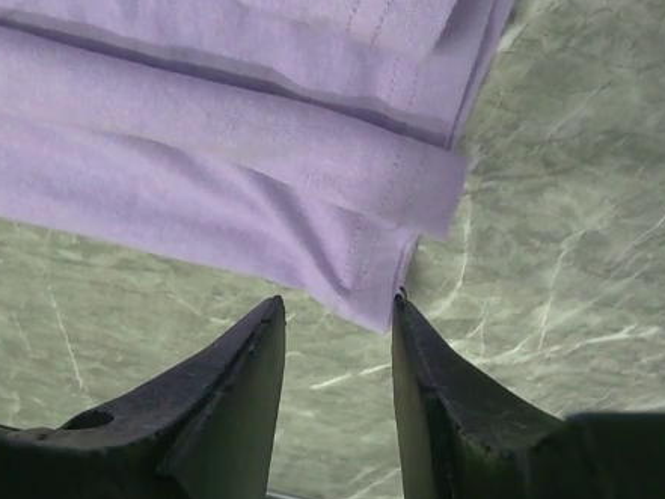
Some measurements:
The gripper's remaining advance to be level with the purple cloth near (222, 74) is 6.4 cm.
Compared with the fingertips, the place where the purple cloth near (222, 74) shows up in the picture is higher.
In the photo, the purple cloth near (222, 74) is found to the left of the gripper.
